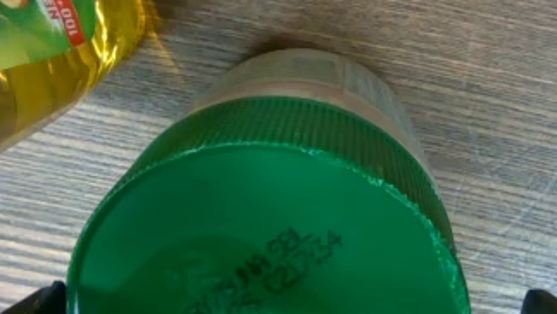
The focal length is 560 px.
Q1. In this image, which is closer: the surface at (26, 56) or the surface at (214, 287)?
A1. The surface at (214, 287)

Q2. Work out how far the surface at (537, 4) is from the surface at (176, 152).
A2. Approximately 11.5 centimetres

Q3. What's the camera's distance to the surface at (390, 73)?
A3. Approximately 15.8 centimetres

Q4. Is the surface at (250, 223) or the surface at (390, 78) the nearer one?
A4. The surface at (250, 223)

